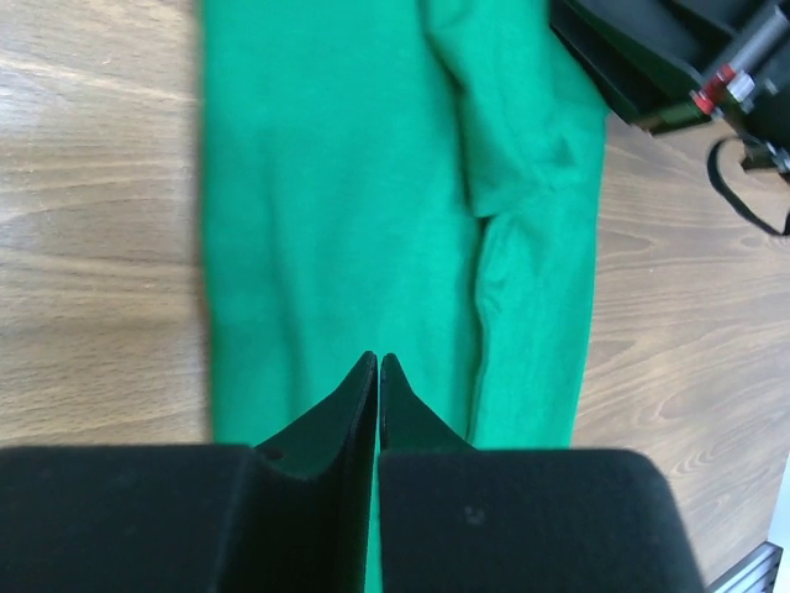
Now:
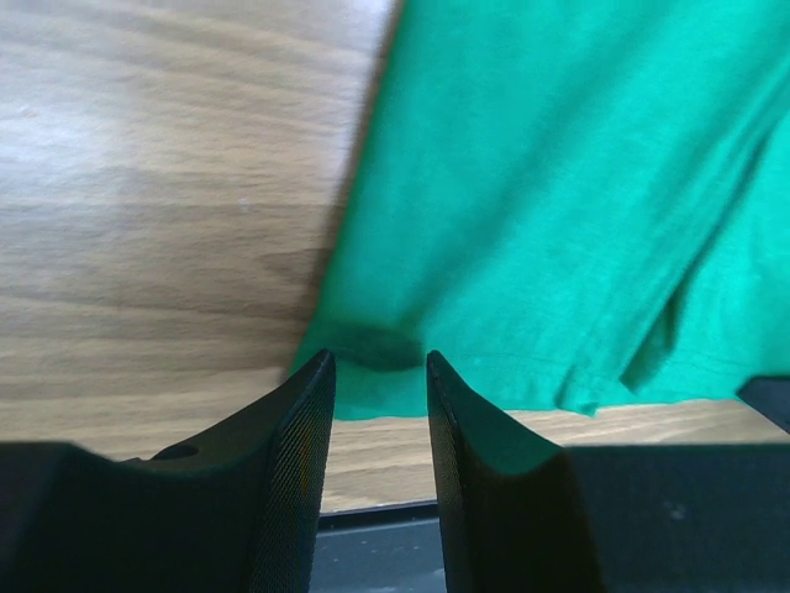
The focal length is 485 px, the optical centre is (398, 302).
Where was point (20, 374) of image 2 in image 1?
out of view
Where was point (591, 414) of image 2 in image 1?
out of view
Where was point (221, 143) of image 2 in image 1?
out of view
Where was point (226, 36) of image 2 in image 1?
out of view
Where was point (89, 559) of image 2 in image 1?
on the gripper
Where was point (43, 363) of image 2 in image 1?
out of view
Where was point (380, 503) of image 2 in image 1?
out of view
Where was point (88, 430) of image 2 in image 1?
out of view
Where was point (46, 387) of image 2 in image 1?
out of view
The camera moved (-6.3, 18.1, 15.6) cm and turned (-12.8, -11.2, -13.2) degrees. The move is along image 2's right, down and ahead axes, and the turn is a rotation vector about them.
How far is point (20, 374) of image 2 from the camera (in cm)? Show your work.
Match in image 1: out of view, so can't triangulate
Depth ≈ 12.9 cm
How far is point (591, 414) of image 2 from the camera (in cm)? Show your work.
Match in image 1: out of view, so can't triangulate
Depth ≈ 21.1 cm
